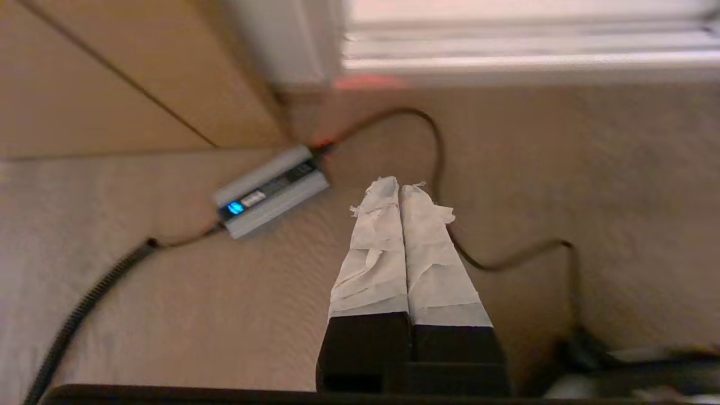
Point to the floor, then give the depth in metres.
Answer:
[168, 314], 0.768 metres

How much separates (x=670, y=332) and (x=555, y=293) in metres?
0.228

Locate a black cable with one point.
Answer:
(492, 268)

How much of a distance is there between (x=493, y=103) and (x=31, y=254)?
1.078 metres

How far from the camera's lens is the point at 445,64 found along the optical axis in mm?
756

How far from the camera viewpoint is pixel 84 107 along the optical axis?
0.585 m

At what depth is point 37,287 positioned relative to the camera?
794 mm

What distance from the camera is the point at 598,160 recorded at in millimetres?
779

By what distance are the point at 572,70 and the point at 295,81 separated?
1.918ft

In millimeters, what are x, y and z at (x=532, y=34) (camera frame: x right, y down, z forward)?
(359, -362, 755)

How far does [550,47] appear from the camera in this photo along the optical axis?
29.47 inches

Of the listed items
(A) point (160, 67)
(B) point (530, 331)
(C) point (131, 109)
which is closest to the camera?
(A) point (160, 67)

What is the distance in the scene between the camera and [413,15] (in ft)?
2.515

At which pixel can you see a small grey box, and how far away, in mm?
(270, 192), 745 mm

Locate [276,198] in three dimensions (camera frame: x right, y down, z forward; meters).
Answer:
(-0.169, -0.018, 0.742)

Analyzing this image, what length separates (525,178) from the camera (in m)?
0.779

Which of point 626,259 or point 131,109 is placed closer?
point 131,109

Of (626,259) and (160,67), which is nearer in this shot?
(160,67)

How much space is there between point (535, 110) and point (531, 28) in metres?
0.168

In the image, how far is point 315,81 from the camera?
0.784 metres
